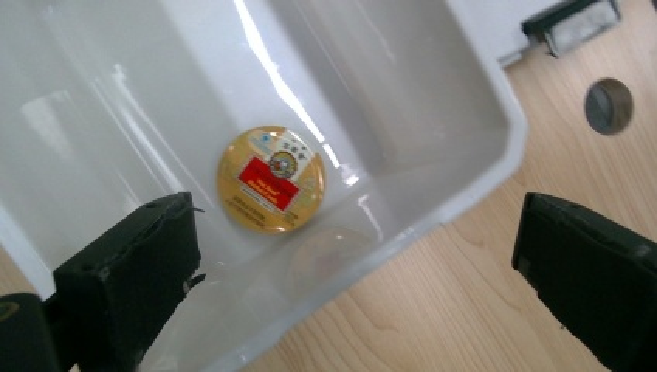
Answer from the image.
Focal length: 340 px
I'm trying to tell which is farther from the camera, the round golden tin @ (271, 179) or the white plastic bin @ (481, 168). Reply in plain English.
The round golden tin, it's more distant.

how far is the round golden tin @ (271, 179) from the white plastic bin @ (481, 168) in real life
Report lengths in cm. Reply in plain English.
Somewhere around 12.9 cm.

how far apart the surface at (304, 34) and the surface at (132, 152)
Report lengths in cm. Reply in plain English.
They're about 14.3 cm apart.

